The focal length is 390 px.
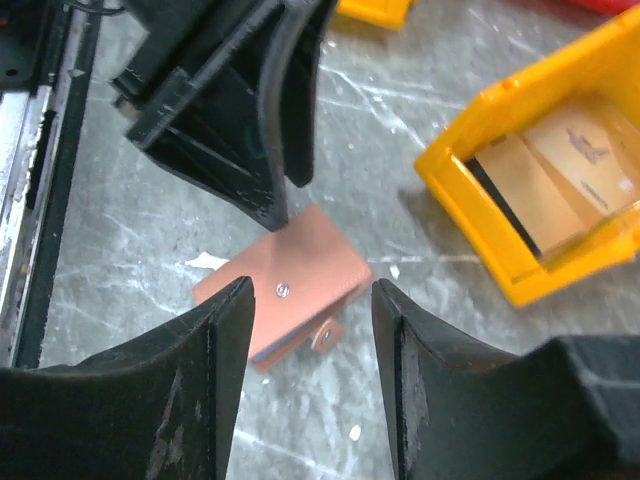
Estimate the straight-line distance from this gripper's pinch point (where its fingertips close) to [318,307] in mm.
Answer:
89

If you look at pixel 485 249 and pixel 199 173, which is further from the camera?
pixel 485 249

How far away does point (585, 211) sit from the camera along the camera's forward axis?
28.0 centimetres

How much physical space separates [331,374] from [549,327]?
6.13 inches

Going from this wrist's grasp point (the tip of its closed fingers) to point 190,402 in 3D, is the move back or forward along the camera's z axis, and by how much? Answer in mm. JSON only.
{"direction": "back", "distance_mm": 61}

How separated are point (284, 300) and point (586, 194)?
231 millimetres

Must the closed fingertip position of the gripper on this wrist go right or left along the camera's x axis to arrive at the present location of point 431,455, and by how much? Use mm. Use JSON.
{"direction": "right", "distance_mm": 24}

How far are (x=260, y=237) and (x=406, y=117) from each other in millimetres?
153

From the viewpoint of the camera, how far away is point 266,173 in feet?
0.593

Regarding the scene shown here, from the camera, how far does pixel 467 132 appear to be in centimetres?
25.3

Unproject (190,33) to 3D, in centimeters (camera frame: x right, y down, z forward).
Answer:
(-5.0, -7.5, 14.3)

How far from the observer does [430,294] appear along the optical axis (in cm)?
28.1

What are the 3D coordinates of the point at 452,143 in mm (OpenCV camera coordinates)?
(81, -61, 255)

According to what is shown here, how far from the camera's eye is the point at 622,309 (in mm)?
275

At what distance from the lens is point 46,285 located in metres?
0.293

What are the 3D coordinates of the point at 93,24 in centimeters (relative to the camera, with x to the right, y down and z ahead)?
(-21.4, -19.4, 35.5)

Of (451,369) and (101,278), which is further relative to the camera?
(101,278)

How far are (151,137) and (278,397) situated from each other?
0.186 m

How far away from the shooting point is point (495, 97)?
9.15 inches

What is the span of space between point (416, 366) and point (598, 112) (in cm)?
30.9

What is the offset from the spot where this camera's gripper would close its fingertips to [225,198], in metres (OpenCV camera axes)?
(-0.048, -0.036, 0.048)

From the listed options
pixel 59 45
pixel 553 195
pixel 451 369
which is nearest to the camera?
pixel 451 369

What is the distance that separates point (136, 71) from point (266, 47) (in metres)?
0.054

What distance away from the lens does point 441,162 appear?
26.2 centimetres

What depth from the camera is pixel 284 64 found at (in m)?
0.147

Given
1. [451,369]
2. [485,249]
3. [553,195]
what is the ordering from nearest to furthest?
[451,369], [485,249], [553,195]

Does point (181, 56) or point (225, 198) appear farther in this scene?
point (225, 198)
